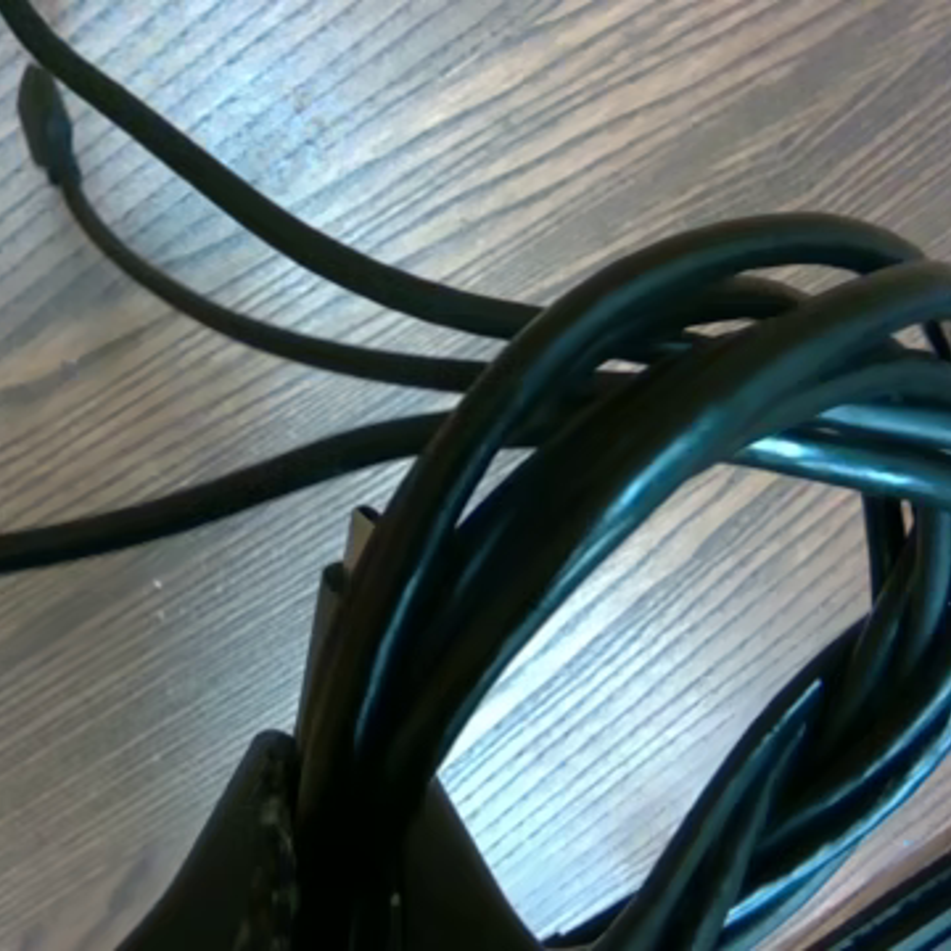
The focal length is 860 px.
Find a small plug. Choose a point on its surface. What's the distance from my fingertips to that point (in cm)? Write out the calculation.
Where the fingertips would meet: pixel (348, 780), depth ≈ 9.5 cm
Small plug: pixel (46, 120), depth ≈ 24.4 cm
Forward = object depth - fingertip depth = 24.4 - 9.5 = 14.9 cm
Right of the fingertips ≈ -8.8 cm
Down from the fingertips ≈ -13.6 cm
Total distance = √(forward² + right² + down²) = √(14.9² + (-8.8)² + (-13.6)²) = 22.0 cm
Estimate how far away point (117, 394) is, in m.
0.26
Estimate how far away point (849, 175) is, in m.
0.29
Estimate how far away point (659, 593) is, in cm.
31.0
